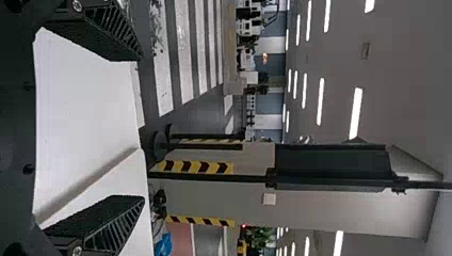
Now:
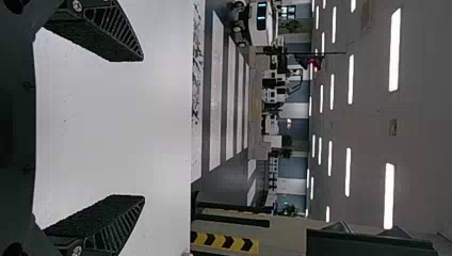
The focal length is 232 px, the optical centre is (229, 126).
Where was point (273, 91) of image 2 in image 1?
[248, 22]
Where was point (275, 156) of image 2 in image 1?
[252, 93]
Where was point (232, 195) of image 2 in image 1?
[209, 129]
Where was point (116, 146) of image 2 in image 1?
out of view
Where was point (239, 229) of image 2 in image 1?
[214, 154]
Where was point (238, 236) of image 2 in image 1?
[213, 161]
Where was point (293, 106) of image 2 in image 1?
[270, 40]
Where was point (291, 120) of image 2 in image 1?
[267, 54]
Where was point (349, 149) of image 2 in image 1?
[322, 79]
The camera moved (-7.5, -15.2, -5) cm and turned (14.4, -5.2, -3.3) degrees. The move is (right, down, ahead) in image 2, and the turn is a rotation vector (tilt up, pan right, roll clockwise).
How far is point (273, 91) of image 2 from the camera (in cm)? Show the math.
Same point in image 1: (248, 22)
Lens distortion: small
With the camera's turn undone = (248, 22) rotated by (-14.4, 5.2, 3.3) degrees = (271, 87)
Parallax in y = 87 - 91 = -4 px, too small to triangulate
Depth by eye ≈ 905.7 cm
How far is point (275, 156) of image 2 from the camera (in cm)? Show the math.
Same point in image 1: (252, 93)
Lens distortion: small
With the camera's turn undone = (252, 93) rotated by (-14.4, 5.2, 3.3) degrees = (274, 154)
Parallax in y = 154 - 156 = -2 px, too small to triangulate
Depth by eye ≈ 1270.2 cm
